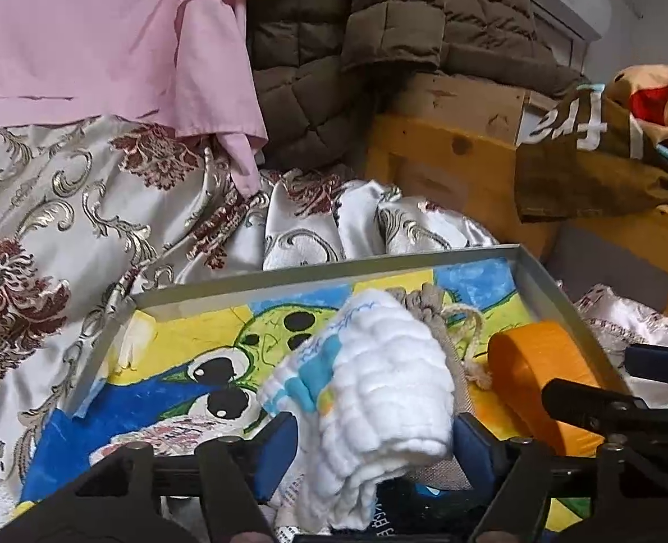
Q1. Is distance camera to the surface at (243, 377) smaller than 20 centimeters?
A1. No.

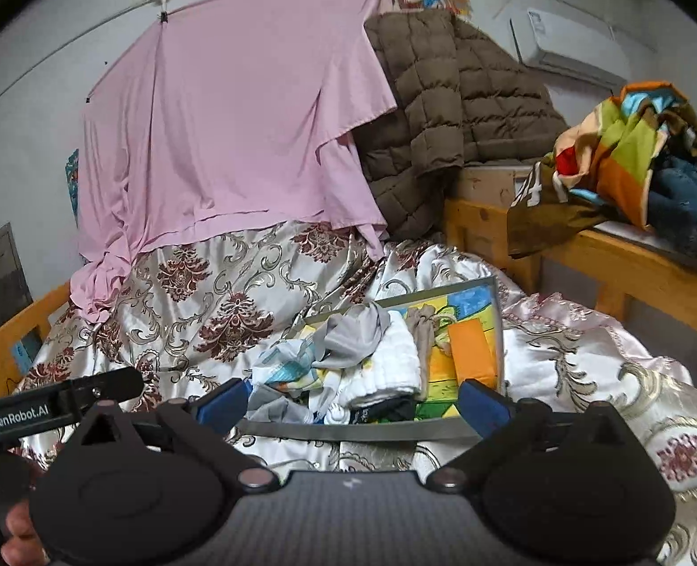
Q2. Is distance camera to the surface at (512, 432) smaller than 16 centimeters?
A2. Yes.

